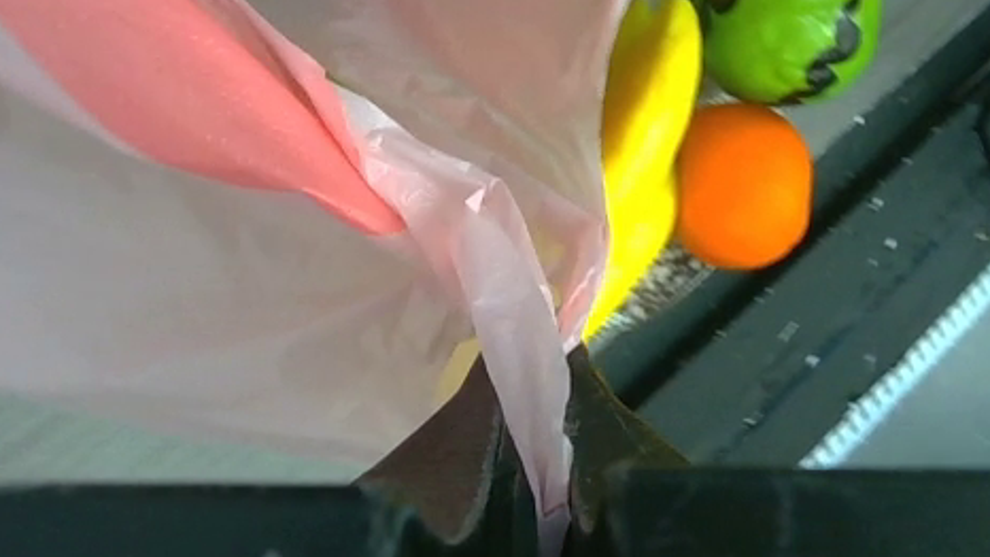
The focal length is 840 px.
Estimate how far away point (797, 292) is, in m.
0.47
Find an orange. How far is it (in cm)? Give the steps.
Pixel: (746, 169)
Edges: (742, 267), (747, 106)
Apparent size = √((747 - 742)² + (267 - 106)²) = 161 px
Physical size ≈ 7.0 cm
Distance from the camera = focal length · physical size / apparent size = 840 · 7.0 / 161 = 36.5 cm
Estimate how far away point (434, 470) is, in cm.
8.3
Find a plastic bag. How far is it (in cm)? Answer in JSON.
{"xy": [145, 220], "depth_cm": 30.1}
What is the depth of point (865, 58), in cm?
35.3
